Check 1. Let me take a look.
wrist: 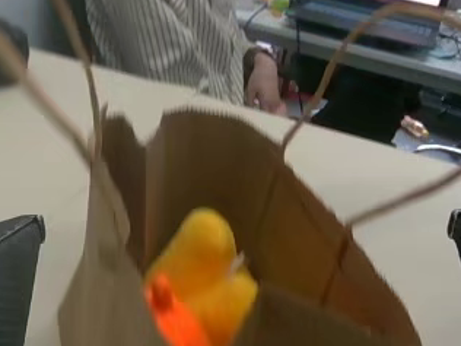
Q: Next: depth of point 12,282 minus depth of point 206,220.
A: -23.5 centimeters.
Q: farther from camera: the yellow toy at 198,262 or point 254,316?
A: The yellow toy at 198,262.
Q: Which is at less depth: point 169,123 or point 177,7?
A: Point 169,123.
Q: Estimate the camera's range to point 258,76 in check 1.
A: 128.9 centimeters.
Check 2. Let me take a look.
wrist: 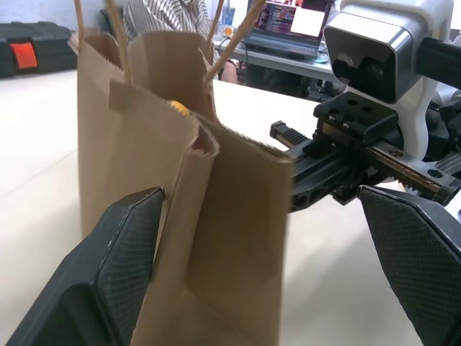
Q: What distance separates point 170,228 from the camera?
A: 9.5 centimeters.
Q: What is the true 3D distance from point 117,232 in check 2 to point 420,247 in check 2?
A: 7.2 centimeters.
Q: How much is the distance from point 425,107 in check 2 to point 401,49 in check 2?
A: 6.0 centimeters.
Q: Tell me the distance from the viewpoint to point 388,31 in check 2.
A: 11.8 centimeters.
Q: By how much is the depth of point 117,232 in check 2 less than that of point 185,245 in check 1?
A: 24.9 centimeters.
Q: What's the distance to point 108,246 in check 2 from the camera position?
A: 6.2 centimeters.
